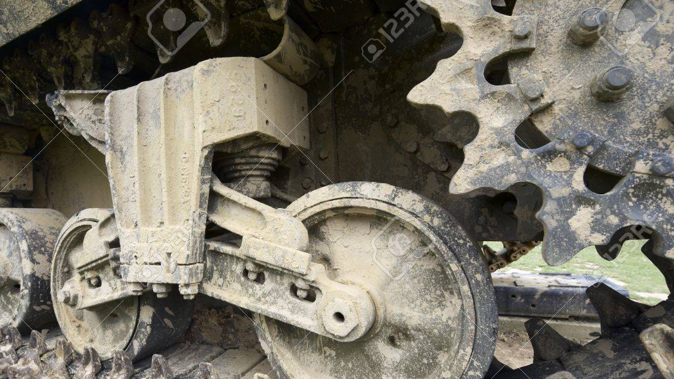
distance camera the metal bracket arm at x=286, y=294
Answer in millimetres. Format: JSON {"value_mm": 1002}
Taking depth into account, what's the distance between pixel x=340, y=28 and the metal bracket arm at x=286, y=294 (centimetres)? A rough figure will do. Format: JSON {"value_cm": 70}
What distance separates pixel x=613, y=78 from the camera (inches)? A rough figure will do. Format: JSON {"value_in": 27}
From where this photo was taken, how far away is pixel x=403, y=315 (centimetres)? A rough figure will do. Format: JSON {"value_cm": 97}
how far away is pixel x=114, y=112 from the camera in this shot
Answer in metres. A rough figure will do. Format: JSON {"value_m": 1.14}
